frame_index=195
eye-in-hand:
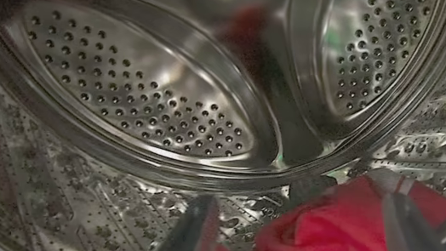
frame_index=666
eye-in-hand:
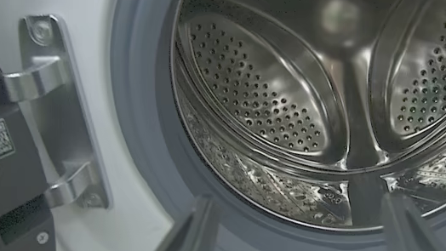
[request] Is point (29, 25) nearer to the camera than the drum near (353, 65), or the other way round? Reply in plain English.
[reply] I'd say point (29, 25).
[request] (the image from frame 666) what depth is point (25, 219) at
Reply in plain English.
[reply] The camera is 291 mm from point (25, 219).
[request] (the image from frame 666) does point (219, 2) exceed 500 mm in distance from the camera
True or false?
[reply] True
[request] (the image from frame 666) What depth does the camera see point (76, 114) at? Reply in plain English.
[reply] Estimated at 322 mm.
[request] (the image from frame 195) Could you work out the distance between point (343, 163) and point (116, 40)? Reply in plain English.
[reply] Roughly 317 mm in a straight line.
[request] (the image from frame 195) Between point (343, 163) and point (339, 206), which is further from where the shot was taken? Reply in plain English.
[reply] point (343, 163)
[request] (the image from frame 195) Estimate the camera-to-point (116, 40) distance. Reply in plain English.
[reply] I'd say 521 mm.
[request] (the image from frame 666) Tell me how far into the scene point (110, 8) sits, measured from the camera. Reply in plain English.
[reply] Estimated at 291 mm.
